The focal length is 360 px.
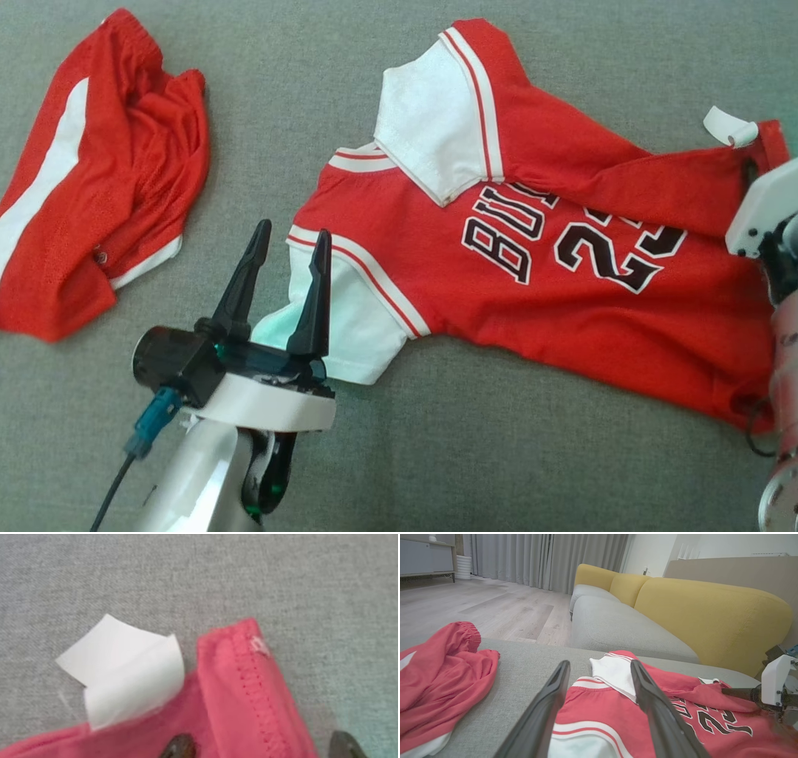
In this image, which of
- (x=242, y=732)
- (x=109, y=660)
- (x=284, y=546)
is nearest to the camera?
(x=242, y=732)

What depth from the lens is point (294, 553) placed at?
0.474 ft

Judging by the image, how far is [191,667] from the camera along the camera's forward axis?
0.119 meters

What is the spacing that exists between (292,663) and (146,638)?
0.050m

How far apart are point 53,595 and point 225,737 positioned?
3.66 inches

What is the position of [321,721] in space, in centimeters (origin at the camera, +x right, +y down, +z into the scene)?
(3.7, 2.2, 10.3)

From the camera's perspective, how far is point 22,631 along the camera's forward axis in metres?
0.143

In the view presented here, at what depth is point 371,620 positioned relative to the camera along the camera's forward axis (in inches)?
4.74

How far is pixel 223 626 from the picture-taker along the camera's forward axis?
0.129m

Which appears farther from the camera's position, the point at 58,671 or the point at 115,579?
the point at 115,579

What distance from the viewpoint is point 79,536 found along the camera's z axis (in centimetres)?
17.0

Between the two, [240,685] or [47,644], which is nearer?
[240,685]

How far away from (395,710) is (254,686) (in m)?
0.045

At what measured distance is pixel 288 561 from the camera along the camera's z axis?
0.142m

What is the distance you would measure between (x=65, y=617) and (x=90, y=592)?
0.014m

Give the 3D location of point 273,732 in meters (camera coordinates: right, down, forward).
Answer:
(0.020, 0.023, 0.093)

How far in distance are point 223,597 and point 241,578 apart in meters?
0.011

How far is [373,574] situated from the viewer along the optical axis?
0.434 ft

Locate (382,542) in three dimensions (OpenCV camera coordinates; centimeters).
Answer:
(7.2, -4.1, 14.1)

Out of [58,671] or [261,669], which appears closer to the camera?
[261,669]

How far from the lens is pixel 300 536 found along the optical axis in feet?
0.491

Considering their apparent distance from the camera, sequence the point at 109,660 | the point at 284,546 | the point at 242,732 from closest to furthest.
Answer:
the point at 242,732 → the point at 109,660 → the point at 284,546
